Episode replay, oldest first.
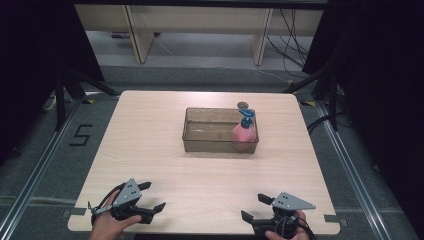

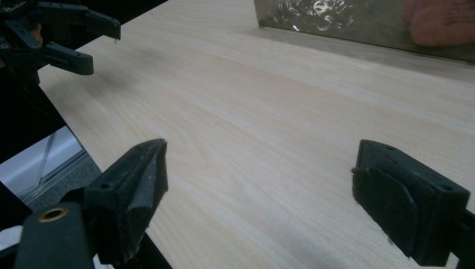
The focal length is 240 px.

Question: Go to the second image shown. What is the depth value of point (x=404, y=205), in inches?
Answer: Roughly 2.8 inches

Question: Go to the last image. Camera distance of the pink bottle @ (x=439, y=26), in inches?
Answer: Roughly 7.9 inches

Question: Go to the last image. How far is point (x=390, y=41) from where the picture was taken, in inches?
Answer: Roughly 9.3 inches

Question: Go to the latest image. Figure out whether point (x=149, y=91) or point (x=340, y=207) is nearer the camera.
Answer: Point (x=340, y=207)

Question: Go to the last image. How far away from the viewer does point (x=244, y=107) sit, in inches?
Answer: Roughly 9.3 inches

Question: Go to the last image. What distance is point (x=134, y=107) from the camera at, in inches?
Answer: Roughly 11.2 inches

